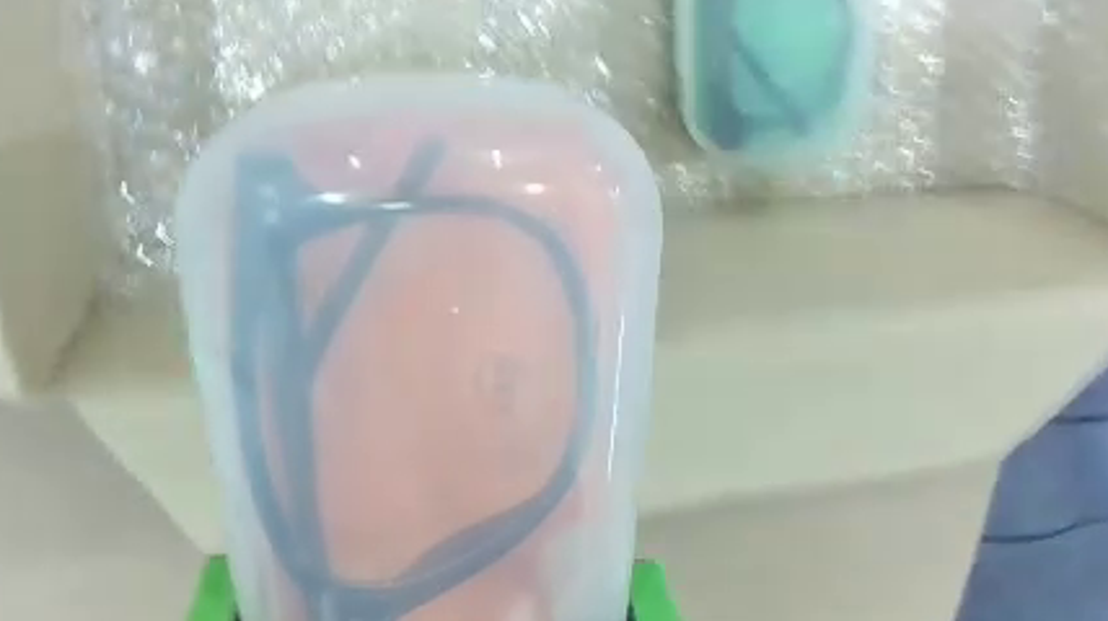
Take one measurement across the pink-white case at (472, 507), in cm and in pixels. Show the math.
True size ≈ 5.3 cm
Opposite edges: (229, 507), (632, 507)
Apparent size = 632 − 229 = 403 px
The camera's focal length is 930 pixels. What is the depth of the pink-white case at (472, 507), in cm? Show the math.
Depth = focal length × true size / apparent size = 930 × 5.3 / 403 = 12.2 cm
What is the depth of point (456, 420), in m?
0.11
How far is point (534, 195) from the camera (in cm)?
10.5
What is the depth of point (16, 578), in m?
0.36
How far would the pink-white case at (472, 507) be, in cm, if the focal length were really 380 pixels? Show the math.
Depth = focal length × true size / apparent size = 380 × 5.3 / 403 = 5.0 cm
